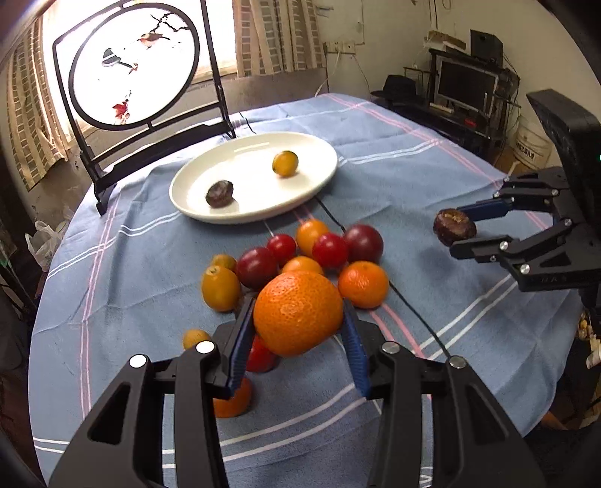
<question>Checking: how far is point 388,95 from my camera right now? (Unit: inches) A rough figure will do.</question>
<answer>41</answer>
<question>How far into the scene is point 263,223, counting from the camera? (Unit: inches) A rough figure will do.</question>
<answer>11</answer>
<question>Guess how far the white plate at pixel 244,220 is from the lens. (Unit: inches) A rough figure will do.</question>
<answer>10</answer>
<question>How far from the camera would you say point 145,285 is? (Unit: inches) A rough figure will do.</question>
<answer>9</answer>
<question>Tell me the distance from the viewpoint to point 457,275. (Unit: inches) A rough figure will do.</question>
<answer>8</answer>
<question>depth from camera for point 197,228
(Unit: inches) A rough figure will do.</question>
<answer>11</answer>
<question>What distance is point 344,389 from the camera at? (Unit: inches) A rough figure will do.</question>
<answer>6</answer>
